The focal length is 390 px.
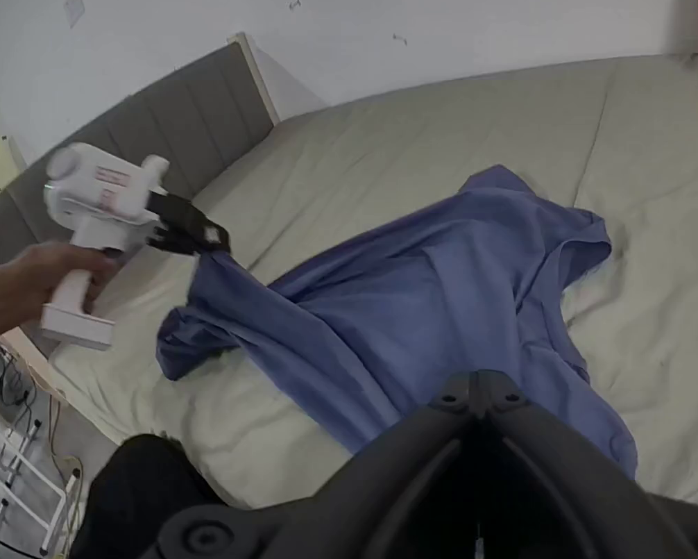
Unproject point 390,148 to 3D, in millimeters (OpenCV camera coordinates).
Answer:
(82, -276, 805)

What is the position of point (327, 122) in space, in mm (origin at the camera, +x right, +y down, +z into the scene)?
(-84, -468, 1147)

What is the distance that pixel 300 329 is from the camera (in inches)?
16.62

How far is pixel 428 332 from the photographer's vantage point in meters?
0.40

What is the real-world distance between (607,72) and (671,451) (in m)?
0.93

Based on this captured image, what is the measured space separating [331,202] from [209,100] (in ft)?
2.48

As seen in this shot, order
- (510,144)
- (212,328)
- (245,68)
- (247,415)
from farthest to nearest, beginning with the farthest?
(245,68), (510,144), (212,328), (247,415)

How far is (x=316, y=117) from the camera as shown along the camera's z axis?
125.3cm

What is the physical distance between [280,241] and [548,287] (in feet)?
1.53

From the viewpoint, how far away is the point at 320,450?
1.211 ft

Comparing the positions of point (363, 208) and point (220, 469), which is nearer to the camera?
point (220, 469)

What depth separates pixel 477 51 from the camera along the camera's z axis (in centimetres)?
98.8

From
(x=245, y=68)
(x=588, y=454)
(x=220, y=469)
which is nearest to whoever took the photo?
(x=588, y=454)

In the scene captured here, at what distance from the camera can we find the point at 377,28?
106.8cm

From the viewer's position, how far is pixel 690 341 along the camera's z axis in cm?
25.9

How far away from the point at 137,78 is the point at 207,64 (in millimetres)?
813

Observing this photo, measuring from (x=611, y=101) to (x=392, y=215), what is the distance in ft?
1.71

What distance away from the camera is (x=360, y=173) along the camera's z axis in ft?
2.52

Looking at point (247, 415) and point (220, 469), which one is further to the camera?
point (247, 415)

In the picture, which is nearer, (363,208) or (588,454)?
(588,454)

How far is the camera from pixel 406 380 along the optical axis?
1.228 feet

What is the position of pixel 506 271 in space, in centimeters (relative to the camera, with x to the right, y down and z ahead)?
(16.8, -0.6, 40.1)

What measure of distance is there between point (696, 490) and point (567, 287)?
0.795ft
